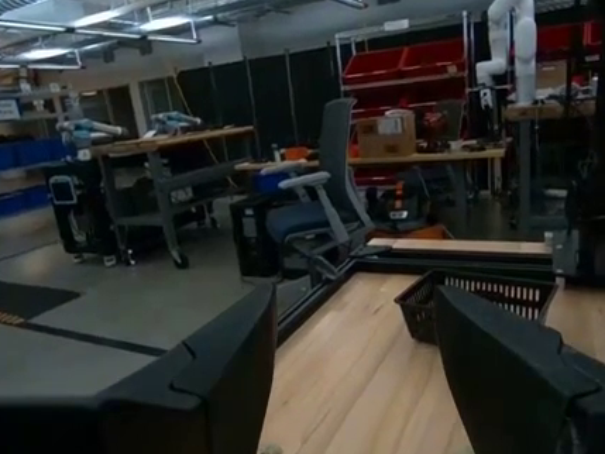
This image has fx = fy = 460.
Which of pixel x=418, y=68 or pixel x=129, y=324 is the shorter distance from the camera? Format: JSON
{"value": "pixel x=129, y=324"}
Which has the lower depth value, pixel x=148, y=34 or pixel x=248, y=432? Format: JSON
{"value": "pixel x=248, y=432"}
Report the depth value at pixel x=437, y=57. [m] Format: JSON
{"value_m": 3.44}
Would pixel x=224, y=281 be farther from the viewpoint than pixel x=480, y=291? Format: JSON
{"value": true}
How far are pixel x=224, y=281 and pixel x=129, y=324 from each other? [m] Format: JSON
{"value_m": 0.72}
In the actual world, pixel x=248, y=432 is how far from pixel x=148, y=34? [m] Format: JSON
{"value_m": 5.97}
